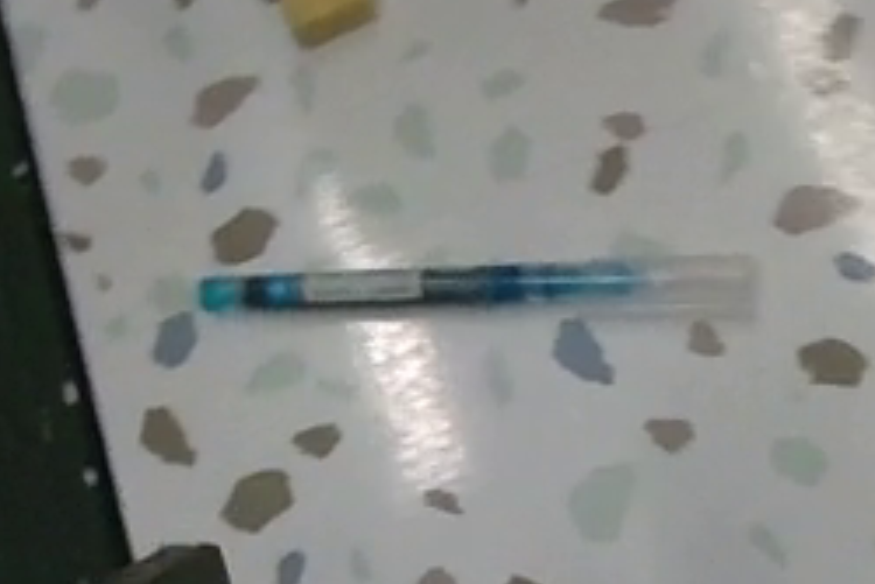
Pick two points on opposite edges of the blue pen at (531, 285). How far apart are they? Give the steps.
Physical size ≈ 14.1 cm
Endpoints: (197, 285), (754, 285)
Size in the image = 754 - 197 = 557 px
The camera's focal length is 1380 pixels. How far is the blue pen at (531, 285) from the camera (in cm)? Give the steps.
Depth = focal length · physical size / size in the image = 1380 · 14.1 / 557 = 34.9 cm
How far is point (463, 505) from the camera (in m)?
0.334
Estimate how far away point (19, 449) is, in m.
0.353
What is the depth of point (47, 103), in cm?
37.9
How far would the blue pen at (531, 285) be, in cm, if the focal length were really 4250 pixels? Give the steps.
Depth = focal length · physical size / size in the image = 4250 · 14.1 / 557 = 107.6 cm
